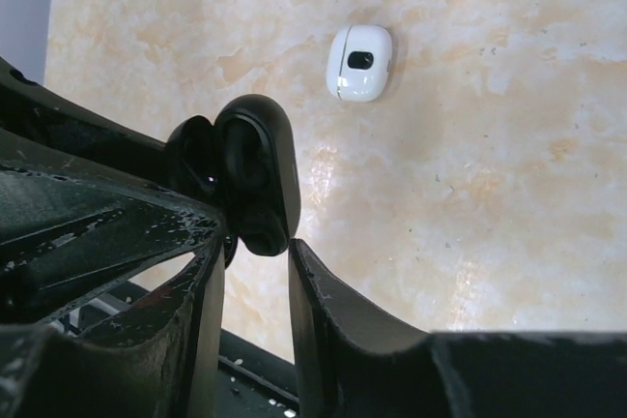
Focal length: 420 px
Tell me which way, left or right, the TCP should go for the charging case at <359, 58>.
right
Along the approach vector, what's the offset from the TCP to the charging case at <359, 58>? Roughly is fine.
18 centimetres
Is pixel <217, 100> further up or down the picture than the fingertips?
up
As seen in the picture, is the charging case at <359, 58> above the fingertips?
yes
